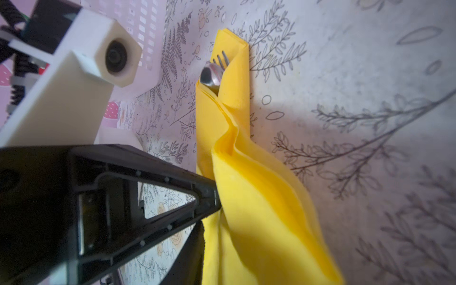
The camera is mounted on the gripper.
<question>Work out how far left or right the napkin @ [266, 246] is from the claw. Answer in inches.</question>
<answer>0.7 inches to the right</answer>
